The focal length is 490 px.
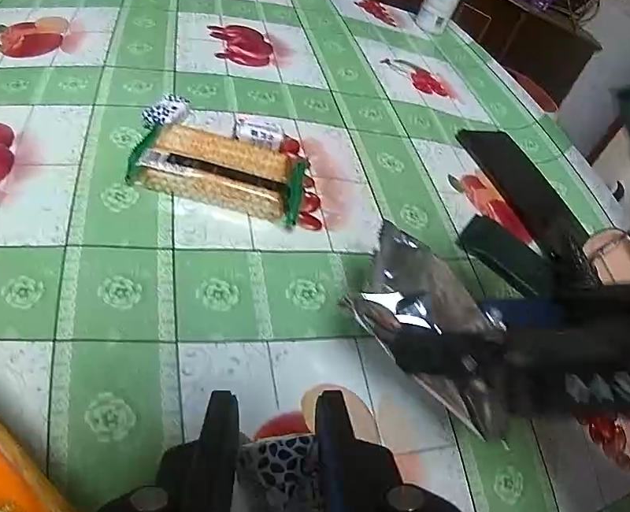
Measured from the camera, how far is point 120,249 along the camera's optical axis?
250mm

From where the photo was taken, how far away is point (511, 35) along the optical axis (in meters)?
1.340

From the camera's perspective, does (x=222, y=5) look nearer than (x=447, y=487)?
No

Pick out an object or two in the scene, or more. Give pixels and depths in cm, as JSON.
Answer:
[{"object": "table", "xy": [124, 294], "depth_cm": 23.5}]

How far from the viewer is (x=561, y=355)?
13.4 cm

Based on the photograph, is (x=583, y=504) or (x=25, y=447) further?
(x=583, y=504)

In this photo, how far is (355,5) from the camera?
62.1cm

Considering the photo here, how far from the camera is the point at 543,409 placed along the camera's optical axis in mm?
139

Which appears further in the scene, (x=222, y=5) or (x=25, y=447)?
(x=222, y=5)

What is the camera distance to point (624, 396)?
0.122 metres

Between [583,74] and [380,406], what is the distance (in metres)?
1.761

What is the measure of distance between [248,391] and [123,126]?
0.687ft

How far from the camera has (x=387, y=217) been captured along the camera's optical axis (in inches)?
13.34

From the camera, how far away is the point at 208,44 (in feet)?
1.393

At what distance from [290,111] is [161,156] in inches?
5.58

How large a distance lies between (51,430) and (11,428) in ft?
0.063

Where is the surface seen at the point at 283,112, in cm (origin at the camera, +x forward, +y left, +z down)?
(38.2, 2.4, -11.7)

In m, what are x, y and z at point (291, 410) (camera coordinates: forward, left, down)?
(0.224, 0.011, 0.074)
